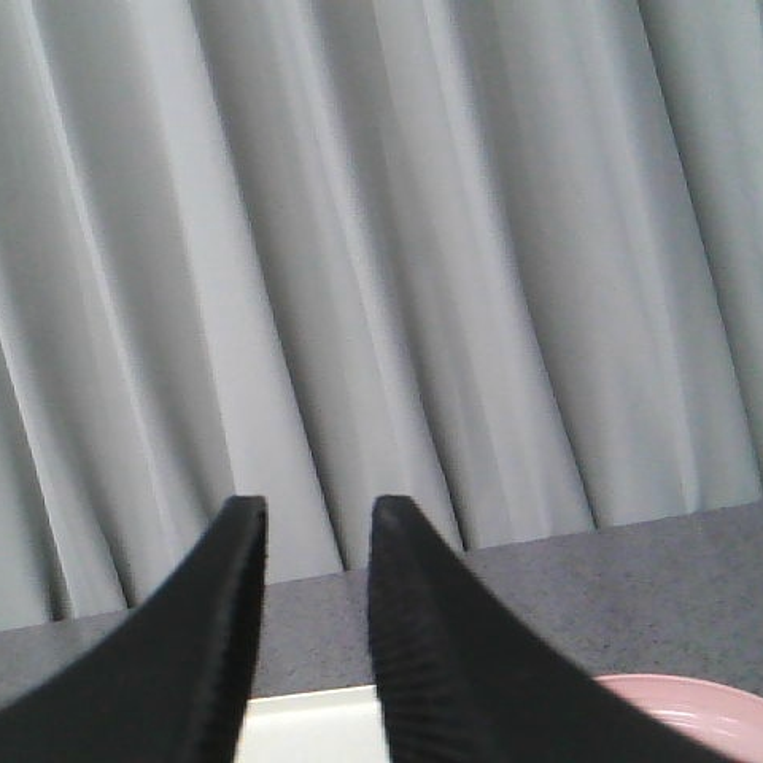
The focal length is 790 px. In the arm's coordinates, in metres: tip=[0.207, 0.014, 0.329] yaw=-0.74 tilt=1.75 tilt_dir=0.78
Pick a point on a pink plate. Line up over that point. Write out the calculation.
Pink plate: pixel (736, 722)
Going straight down, the gripper lands: below the picture
Offset right in the picture ≈ 0.158 m
Offset up in the picture ≈ 0.262 m
Picture right, in the arm's axes = (cos(yaw), sin(yaw)) = (cos(-0.74), sin(-0.74)) = (0.738, -0.674)
Picture up, in the arm's axes = (-sin(yaw), cos(yaw)) = (0.674, 0.738)
Move = offset right * picture right + offset up * picture up = 0.158 * (0.738, -0.674) + 0.262 * (0.674, 0.738) = (0.293, 0.087) m
Target = tip + move = (0.207, 0.014) + (0.293, 0.087) = (0.500, 0.101) m
Length of the move = sqrt(0.293^2 + 0.087^2) = 0.306 m
Lined up before moving (within 0.02 m)? 0.306 >= 0.02, so no
